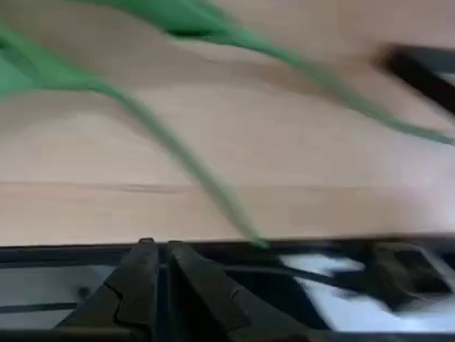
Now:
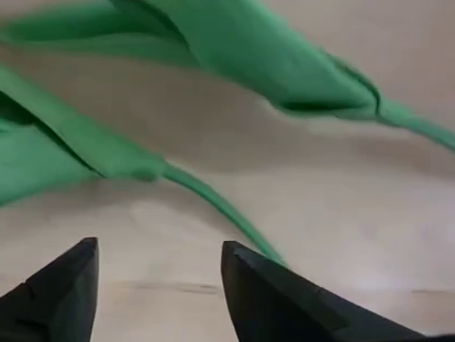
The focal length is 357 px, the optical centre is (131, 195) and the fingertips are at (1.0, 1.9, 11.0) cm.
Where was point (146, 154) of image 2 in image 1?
[82, 71]
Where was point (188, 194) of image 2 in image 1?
[119, 105]
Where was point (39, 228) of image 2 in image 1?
[1, 136]
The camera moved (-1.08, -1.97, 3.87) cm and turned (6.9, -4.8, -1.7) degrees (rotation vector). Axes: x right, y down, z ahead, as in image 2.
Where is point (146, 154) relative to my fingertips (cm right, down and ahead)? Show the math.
In image 1: (82, 71)
Lens distortion: small
Without the rotation = (82, 71) rotated by (-6.9, 4.8, 1.7) degrees = (116, 117)
Parallax in y = 117 - 154 = -37 px
Pixels from centre = 117 - 195 = -78 px
Depth = (focal length × move down - pixels from centre × move ahead) / parallax = (357 × (-1.97) - (-78) × 3.87) / (-37) = (-703.29 - (-301.86)) / (-37) = -401.43 / (-37) = 10.8 cm
Right of the camera = (x - centre x) × depth / focal length = (146 - 131) × 10.8 / 357 = 0.5 cm
Down from the camera = (y - centre y) × depth / focal length = (154 - 195) × 10.8 / 357 = -1.2 cm
From the fingertips = (right, down, depth) - fingertips = (0.5, -1.2, 10.8) - (1.0, 1.9, 11.0) = (-0.5, -3.1, -0.2) cm
If I closed now, would that point be between the fingertips? no
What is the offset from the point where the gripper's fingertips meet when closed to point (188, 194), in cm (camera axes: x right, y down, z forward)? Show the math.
In image 1: (119, 105)
Lens distortion: small
Without the rotation = (119, 105) rotated by (-6.9, 4.8, 1.7) degrees = (151, 150)
Parallax in y = 150 - 194 = -44 px
Pixels from centre = 150 - 195 = -45 px
Depth = (focal length × move down - pixels from centre × move ahead) / parallax = (357 × (-1.97) - (-45) × 3.87) / (-44) = (-703.29 - (-174.15)) / (-44) = -529.14 / (-44) = 12.0 cm
Right of the camera = (x - centre x) × depth / focal length = (188 - 131) × 12.0 / 357 = 1.9 cm
Down from the camera = (y - centre y) × depth / focal length = (194 - 195) × 12.0 / 357 = 0.0 cm
From the fingertips = (right, down, depth) - fingertips = (1.9, 0.0, 12.0) - (1.0, 1.9, 11.0) = (0.9, -1.9, 1.0) cm
If I closed now, would that point be between the fingertips? no
